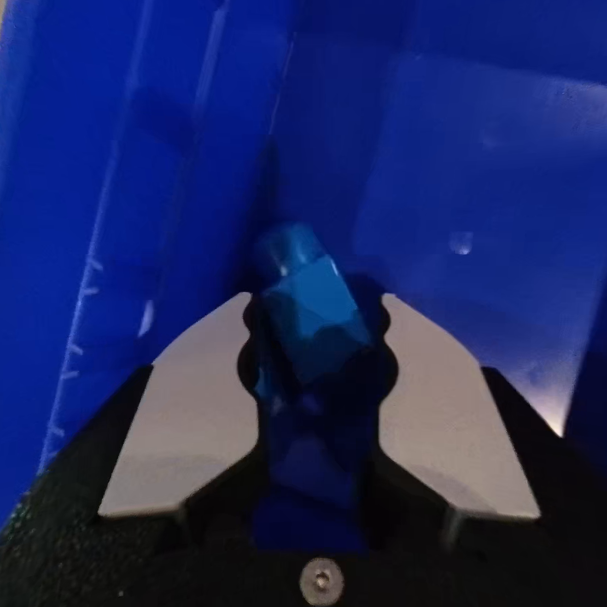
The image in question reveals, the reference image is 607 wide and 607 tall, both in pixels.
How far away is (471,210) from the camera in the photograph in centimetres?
15.1

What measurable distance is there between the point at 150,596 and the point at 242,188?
14.3 centimetres

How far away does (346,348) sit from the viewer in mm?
130

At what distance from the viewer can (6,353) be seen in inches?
3.41

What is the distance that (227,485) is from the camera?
0.065 m

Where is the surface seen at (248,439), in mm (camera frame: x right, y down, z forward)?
(-11, 27, 73)

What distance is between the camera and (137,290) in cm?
11.8

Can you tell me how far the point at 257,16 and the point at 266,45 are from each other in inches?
0.46

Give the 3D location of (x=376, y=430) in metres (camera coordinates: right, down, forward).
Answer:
(0.015, 0.027, 0.075)

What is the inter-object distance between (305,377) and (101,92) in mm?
98

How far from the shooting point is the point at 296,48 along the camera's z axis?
0.169m

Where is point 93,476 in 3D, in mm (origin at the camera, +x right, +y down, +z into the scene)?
(-38, 32, 67)

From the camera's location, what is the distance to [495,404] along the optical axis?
8.0 cm

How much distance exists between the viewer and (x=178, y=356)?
97 millimetres

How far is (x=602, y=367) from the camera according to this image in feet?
0.453

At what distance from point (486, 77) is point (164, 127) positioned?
4.99 inches

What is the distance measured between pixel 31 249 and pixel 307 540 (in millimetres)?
139

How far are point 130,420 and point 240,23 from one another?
130 millimetres
